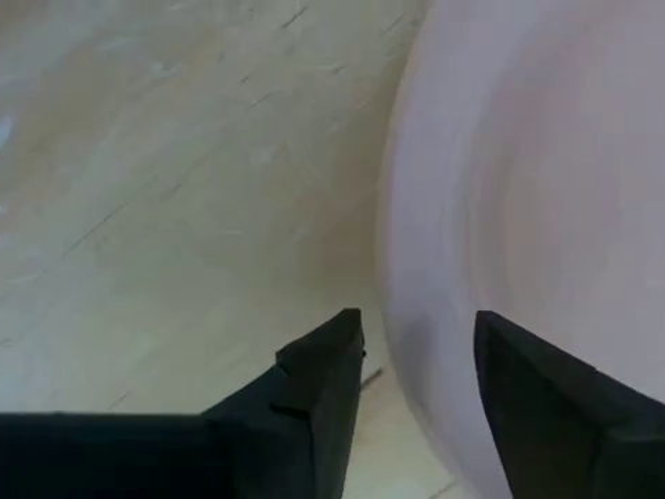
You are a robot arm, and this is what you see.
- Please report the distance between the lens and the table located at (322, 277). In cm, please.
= 11.8
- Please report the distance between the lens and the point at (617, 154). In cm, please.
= 11.1
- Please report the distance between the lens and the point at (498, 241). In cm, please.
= 11.4
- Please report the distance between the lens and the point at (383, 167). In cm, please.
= 11.2
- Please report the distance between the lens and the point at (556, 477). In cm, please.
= 6.3
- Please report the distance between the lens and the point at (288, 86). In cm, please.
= 10.8
